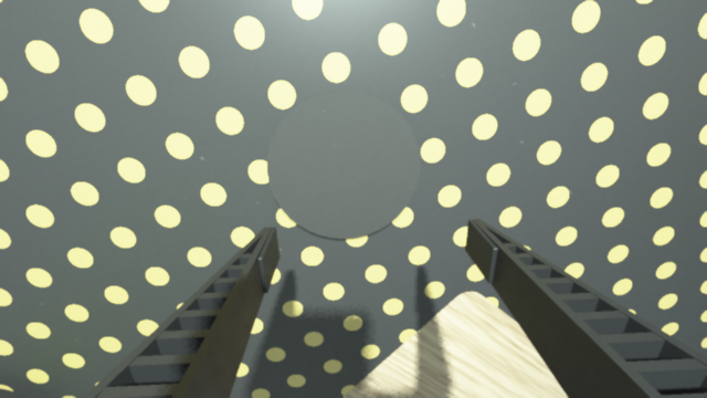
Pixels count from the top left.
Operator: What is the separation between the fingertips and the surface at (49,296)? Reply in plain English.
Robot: Looks like 251 millimetres.
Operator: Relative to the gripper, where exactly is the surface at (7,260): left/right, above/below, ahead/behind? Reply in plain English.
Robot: Go 240 millimetres to the left, 53 millimetres down and 75 millimetres forward.
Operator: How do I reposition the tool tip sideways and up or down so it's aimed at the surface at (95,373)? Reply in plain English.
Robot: 215 millimetres to the left and 162 millimetres down to line up with the surface at (95,373).
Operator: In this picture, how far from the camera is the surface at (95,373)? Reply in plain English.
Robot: It's roughly 252 millimetres from the lens.
